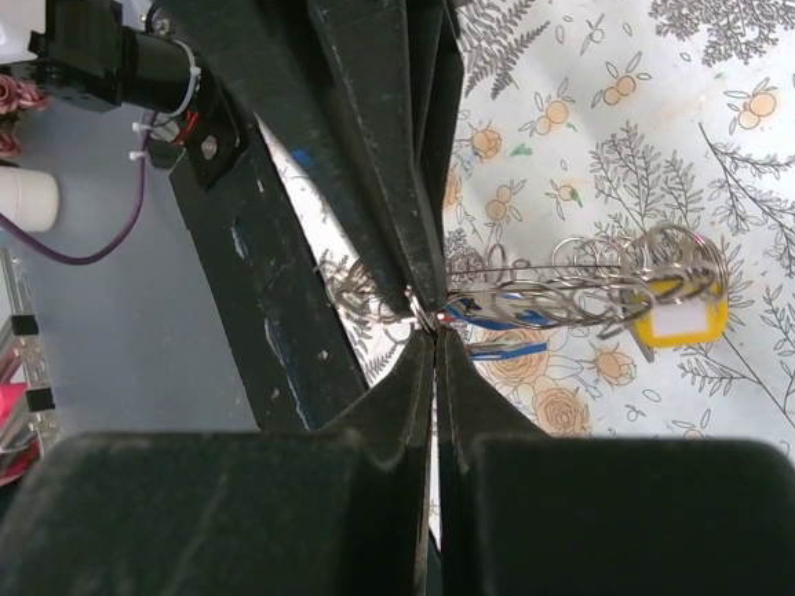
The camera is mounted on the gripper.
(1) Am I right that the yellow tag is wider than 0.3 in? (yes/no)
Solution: yes
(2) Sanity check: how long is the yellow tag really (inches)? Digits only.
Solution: 1.6
